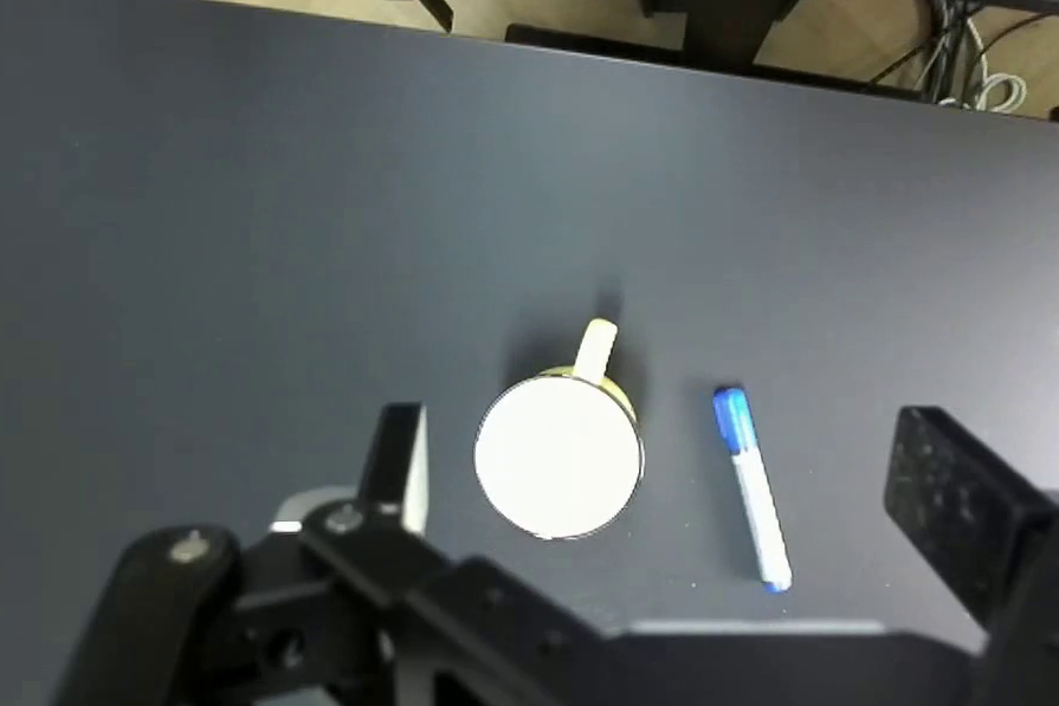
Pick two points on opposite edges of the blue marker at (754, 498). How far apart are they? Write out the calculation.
True span ≈ 13.3 cm
Edge pixels: (726, 388), (778, 592)
Apparent span = √((778 - 726)² + (592 - 388)²) = 211 px
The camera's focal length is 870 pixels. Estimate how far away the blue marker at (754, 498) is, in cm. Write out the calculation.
Depth = focal length × true span / apparent span = 870 × 13.3 / 211 = 54.8 cm
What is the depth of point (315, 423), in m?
0.605
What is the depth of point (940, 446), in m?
0.143
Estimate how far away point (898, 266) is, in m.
0.534
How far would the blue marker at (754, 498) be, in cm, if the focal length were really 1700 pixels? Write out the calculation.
Depth = focal length × true span / apparent span = 1700 × 13.3 / 211 = 107.2 cm
